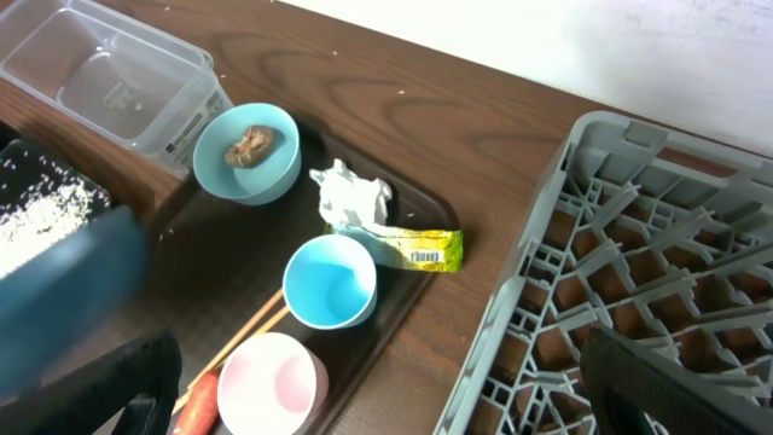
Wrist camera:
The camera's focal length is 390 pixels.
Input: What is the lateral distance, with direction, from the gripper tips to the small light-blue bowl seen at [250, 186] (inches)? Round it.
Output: left 6 inches
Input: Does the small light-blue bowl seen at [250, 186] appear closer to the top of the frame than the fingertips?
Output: yes
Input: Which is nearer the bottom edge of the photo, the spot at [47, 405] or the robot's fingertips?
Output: the spot at [47, 405]
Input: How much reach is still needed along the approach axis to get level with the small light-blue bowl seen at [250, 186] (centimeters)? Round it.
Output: ~36 centimeters
